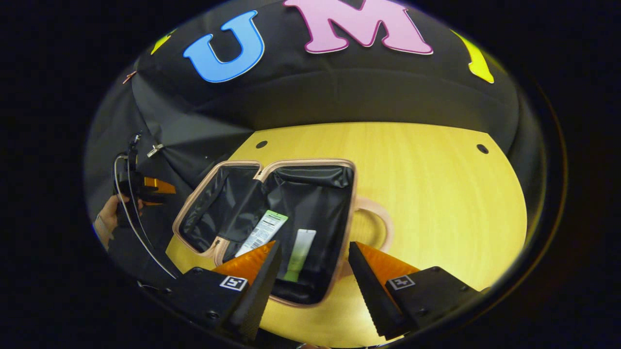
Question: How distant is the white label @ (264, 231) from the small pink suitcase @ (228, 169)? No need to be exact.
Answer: Estimated: 29 cm.

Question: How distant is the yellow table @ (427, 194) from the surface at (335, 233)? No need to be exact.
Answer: Estimated: 24 cm.

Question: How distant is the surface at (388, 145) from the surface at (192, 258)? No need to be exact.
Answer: Estimated: 78 cm.

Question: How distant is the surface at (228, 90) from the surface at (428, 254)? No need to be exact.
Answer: Estimated: 81 cm.

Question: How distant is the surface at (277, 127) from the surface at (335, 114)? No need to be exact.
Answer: Estimated: 28 cm.

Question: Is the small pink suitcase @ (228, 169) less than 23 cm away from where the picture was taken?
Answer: No.

